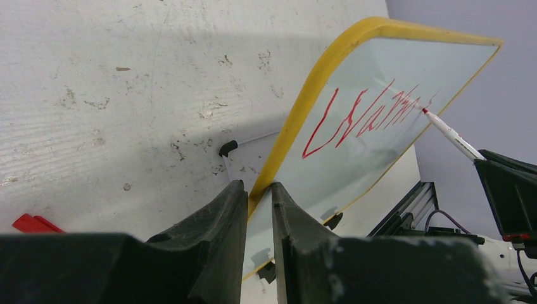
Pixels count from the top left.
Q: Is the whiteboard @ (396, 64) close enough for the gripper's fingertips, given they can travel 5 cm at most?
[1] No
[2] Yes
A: 1
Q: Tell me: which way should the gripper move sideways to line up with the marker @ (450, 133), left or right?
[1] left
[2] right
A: 2
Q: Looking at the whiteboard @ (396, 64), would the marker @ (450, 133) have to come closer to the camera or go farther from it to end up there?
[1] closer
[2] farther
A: 1
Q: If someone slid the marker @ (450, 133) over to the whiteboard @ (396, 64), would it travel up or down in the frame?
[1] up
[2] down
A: 1
